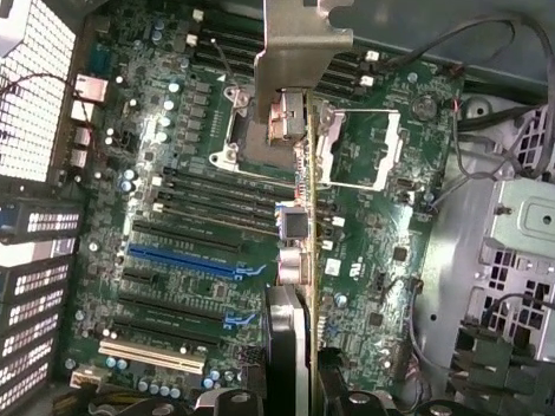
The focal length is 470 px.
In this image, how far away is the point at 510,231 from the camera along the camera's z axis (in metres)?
0.316

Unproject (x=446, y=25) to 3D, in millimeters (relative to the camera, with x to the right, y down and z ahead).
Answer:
(119, -129, 334)

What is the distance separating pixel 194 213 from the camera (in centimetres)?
38.0

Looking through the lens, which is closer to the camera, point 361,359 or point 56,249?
point 56,249

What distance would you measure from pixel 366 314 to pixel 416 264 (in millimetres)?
60

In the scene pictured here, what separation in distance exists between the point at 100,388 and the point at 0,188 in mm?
175

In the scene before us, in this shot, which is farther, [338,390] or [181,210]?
[181,210]

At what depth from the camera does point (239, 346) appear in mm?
382

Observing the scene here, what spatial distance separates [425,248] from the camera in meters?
0.393

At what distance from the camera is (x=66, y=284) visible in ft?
1.208

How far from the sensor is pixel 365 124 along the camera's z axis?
0.392 metres

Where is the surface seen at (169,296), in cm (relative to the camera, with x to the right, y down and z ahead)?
(-9.0, 7.3, 38.1)

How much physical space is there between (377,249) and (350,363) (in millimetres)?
98

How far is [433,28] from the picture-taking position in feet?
1.130

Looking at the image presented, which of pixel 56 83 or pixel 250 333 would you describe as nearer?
pixel 56 83

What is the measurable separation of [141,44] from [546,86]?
0.338m

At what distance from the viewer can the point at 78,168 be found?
36.9 cm
